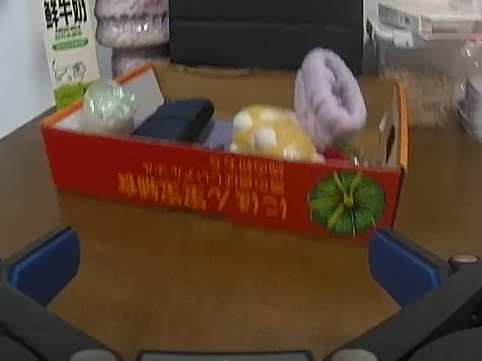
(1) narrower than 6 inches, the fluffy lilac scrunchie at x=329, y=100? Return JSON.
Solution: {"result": true}
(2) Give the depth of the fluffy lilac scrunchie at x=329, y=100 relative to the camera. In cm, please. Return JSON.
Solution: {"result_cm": 39.1}
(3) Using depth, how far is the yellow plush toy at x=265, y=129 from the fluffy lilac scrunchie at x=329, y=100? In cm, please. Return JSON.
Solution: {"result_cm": 6.4}
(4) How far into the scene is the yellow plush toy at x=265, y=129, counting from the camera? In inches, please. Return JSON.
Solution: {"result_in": 15.0}
